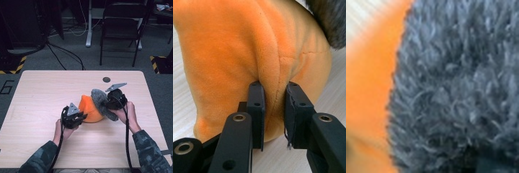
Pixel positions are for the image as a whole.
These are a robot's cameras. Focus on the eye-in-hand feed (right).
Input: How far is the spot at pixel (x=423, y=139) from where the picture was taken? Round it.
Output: 9cm
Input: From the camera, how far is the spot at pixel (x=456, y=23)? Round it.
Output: 8cm
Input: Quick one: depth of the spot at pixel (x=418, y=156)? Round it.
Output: 9cm
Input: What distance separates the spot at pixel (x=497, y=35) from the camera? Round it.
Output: 8cm
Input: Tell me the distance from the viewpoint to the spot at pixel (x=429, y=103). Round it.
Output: 9cm
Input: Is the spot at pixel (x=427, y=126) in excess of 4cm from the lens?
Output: yes
